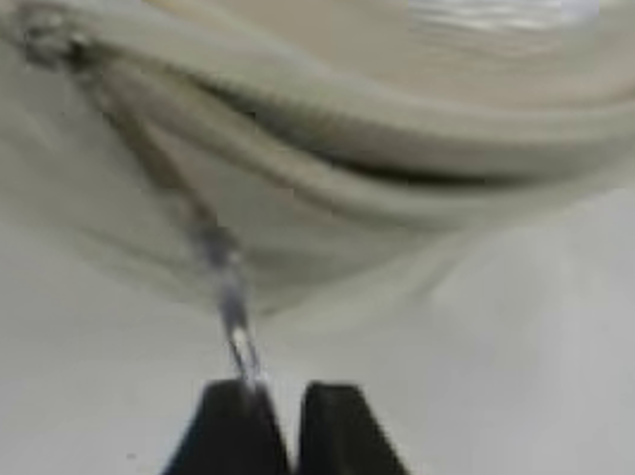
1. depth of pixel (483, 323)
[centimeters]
approximately 23.9 centimeters
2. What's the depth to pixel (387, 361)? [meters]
approximately 0.238 meters
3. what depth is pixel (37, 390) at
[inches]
approximately 9.0 inches
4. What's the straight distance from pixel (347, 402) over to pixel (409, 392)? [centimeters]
approximately 12.3 centimeters
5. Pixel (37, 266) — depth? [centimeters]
approximately 23.4 centimeters
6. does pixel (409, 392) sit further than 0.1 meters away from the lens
yes
